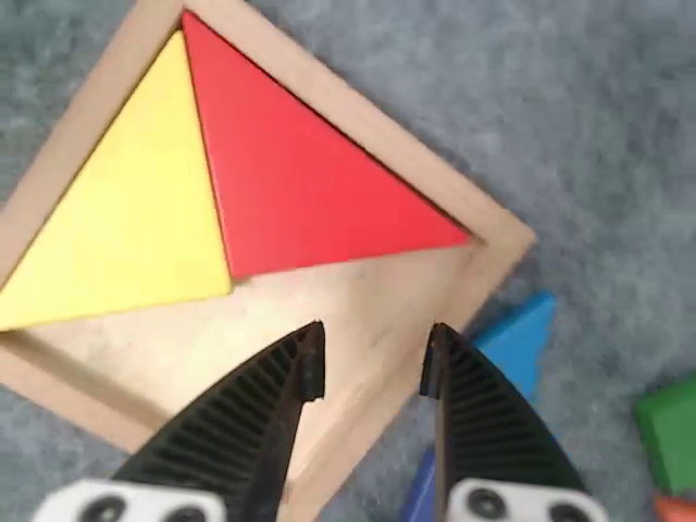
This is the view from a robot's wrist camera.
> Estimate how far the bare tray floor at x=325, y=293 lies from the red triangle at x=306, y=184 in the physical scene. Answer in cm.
3.3
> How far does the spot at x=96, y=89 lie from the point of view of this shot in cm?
12.7
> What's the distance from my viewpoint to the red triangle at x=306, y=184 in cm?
13.5
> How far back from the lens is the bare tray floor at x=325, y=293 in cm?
14.7
